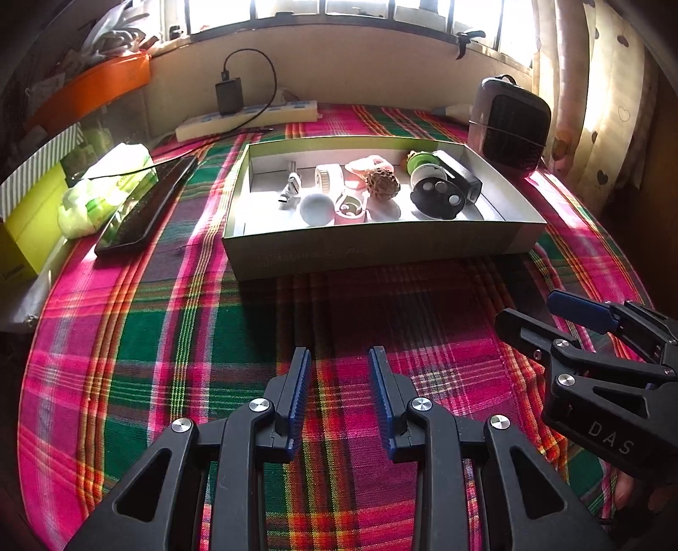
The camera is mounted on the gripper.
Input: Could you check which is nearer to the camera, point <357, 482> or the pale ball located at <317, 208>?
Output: Point <357, 482>.
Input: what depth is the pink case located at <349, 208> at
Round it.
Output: Around 19 cm.
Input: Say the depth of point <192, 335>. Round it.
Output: Roughly 13 cm.
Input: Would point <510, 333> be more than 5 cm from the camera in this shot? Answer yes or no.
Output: Yes.
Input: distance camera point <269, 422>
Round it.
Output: 7 cm.
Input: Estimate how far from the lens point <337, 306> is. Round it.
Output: Somewhere near 15 cm.
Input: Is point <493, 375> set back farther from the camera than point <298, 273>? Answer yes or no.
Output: No.
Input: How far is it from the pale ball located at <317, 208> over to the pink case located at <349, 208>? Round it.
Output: Around 3 cm, point to point.
